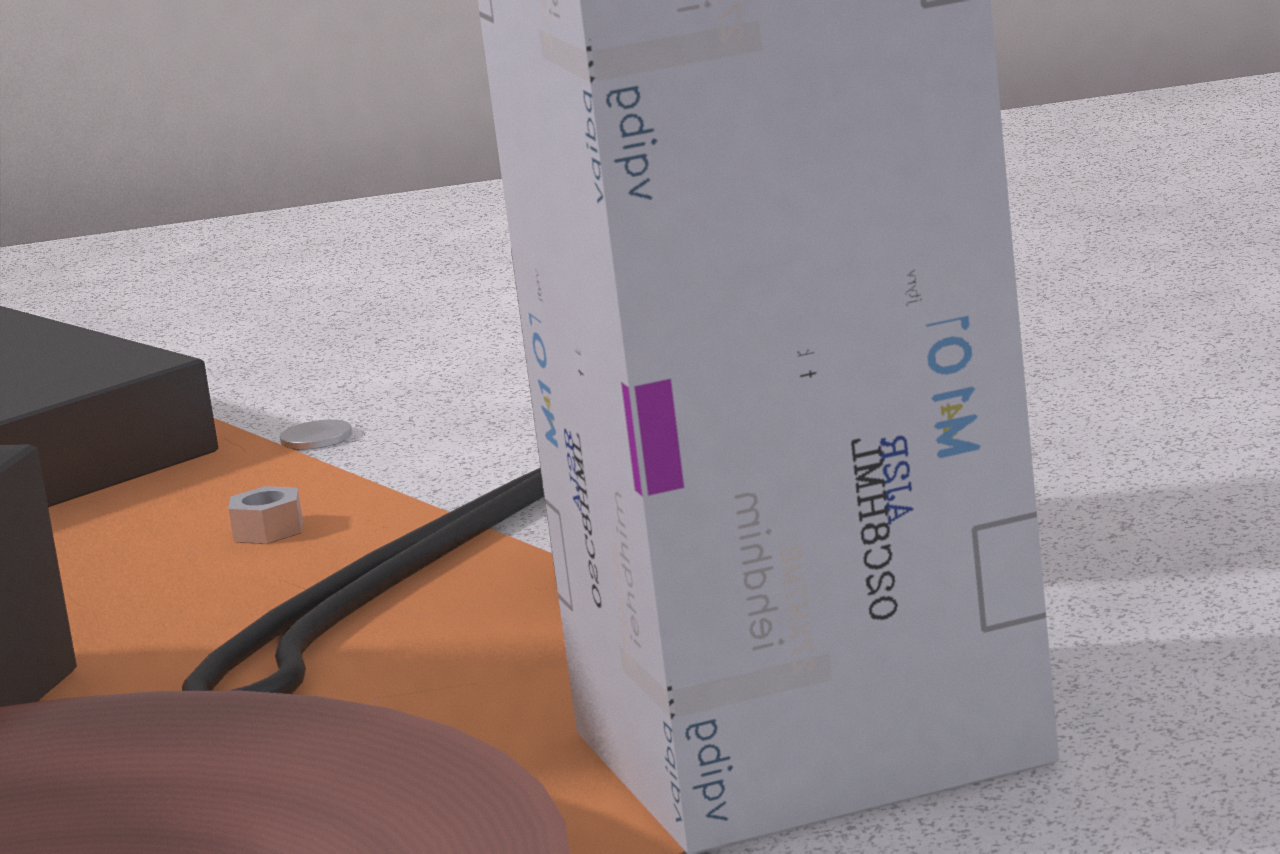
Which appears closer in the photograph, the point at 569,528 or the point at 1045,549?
the point at 569,528

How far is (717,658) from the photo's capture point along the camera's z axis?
0.59 m

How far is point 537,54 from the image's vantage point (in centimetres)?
58.6

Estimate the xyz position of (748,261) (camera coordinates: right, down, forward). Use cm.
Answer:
(1.8, -2.8, 57.5)

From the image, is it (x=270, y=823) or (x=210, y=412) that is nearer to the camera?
(x=270, y=823)

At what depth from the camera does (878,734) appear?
606mm

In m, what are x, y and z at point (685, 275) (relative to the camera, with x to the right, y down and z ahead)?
(0.008, -0.025, 0.572)

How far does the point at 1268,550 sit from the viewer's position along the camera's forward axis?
71.3 centimetres

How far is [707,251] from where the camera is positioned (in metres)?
0.57

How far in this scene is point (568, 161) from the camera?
581 millimetres

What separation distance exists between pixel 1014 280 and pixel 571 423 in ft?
0.28

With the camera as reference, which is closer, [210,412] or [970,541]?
[970,541]

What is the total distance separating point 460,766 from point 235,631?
14.4cm

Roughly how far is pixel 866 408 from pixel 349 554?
0.22 meters

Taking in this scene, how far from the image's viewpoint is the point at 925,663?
60.5 cm

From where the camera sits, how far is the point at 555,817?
1.898 ft

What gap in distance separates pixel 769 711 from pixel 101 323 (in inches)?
18.19
